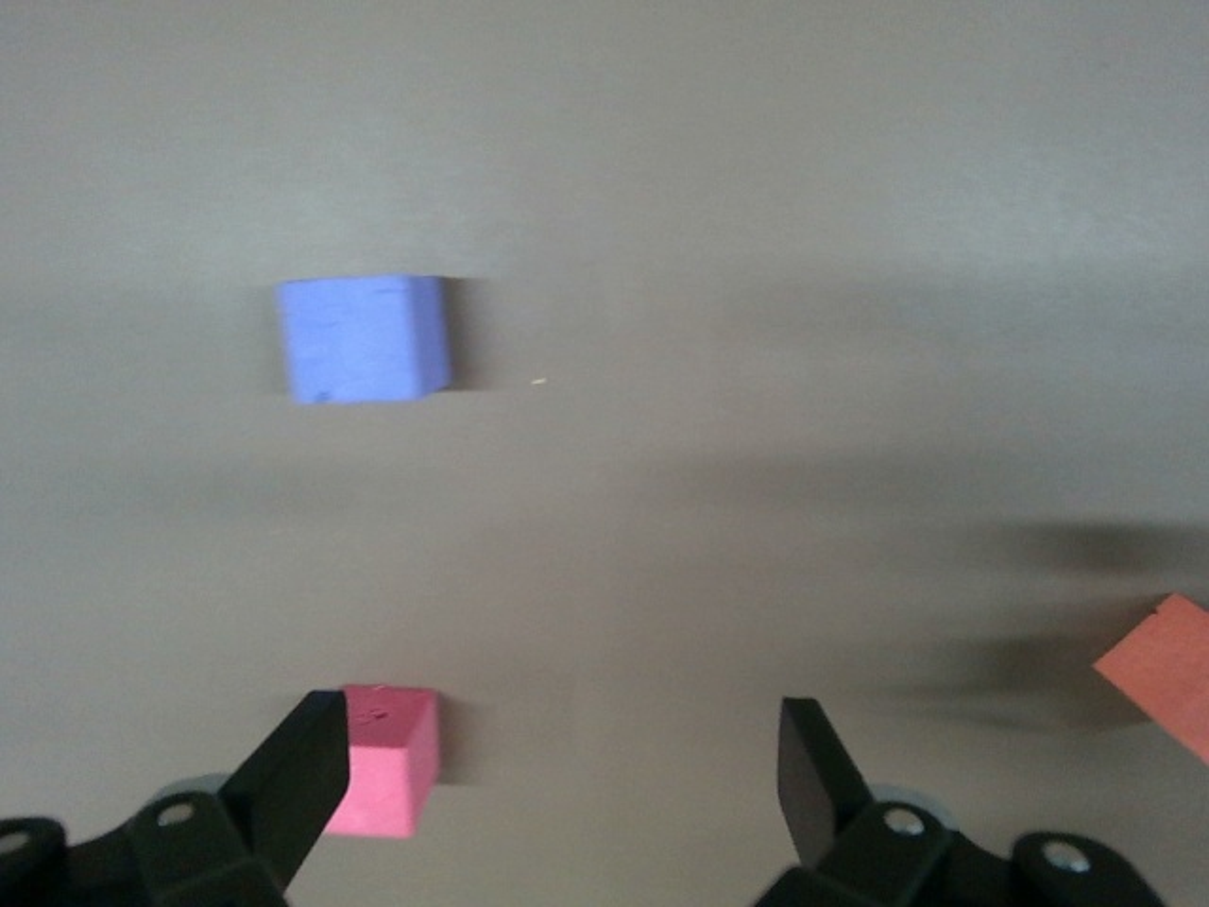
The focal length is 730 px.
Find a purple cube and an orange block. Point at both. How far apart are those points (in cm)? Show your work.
Purple cube: pixel (361, 339), depth ≈ 34.7 cm
Orange block: pixel (1160, 673), depth ≈ 39.5 cm
Difference across the image ≈ 45.2 cm
Depth difference = 39.5 − 34.7 = 4.8 cm
Distance = √(difference across the image² + depth difference²) = √(45.2² + 4.8²) = 45.5 cm
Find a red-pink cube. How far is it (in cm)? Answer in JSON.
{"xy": [388, 760], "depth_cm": 40.4}
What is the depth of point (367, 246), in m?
0.389
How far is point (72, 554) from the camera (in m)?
0.444
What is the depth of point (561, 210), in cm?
38.0
